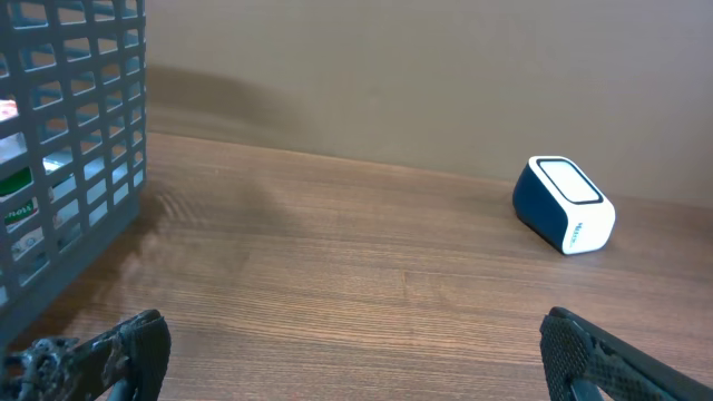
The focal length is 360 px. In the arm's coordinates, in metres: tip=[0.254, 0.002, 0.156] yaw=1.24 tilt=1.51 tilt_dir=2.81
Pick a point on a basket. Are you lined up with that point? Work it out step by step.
Basket: pixel (65, 202)
Going straight down, the gripper lands: below the image
Offset right in the image ≈ -0.210 m
Offset up in the image ≈ 0.167 m
Image right, in the arm's axes = (cos(yaw), sin(yaw)) = (cos(1.24), sin(1.24)) = (0.325, 0.946)
Image up, in the arm's axes = (-sin(yaw), cos(yaw)) = (-0.946, 0.325)
Move = offset right × image right + offset up × image up = -0.210 × (0.325, 0.946) + 0.167 × (-0.946, 0.325) = (-0.226, -0.144) m
Goal = tip + move = (0.254, 0.002) + (-0.226, -0.144) = (0.028, -0.142) m
Length of the move = √((-0.226)² + (-0.144)²) = 0.268 m
Lined up (within 0.02 m)? 0.268 ≥ 0.02, so no
